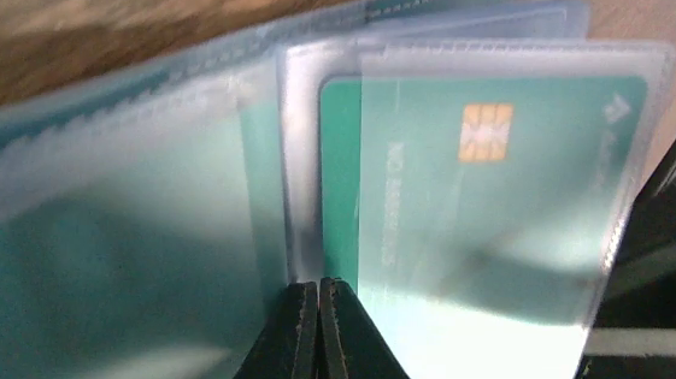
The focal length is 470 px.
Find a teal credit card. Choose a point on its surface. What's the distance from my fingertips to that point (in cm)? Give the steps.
Where the fingertips would meet: at (318, 309), depth ≈ 9.5 cm
Teal credit card: at (470, 190), depth ≈ 8.9 cm
Ahead = object depth − fingertip depth = 8.9 − 9.5 = -0.6 cm
Right of the fingertips ≈ 2.9 cm
Down from the fingertips ≈ -2.5 cm
Straight-line distance = √(ahead² + right² + down²) = √((-0.6)² + 2.9² + (-2.5)²) = 3.9 cm
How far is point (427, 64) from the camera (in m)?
0.08
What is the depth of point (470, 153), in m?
0.09
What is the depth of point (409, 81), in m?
0.08
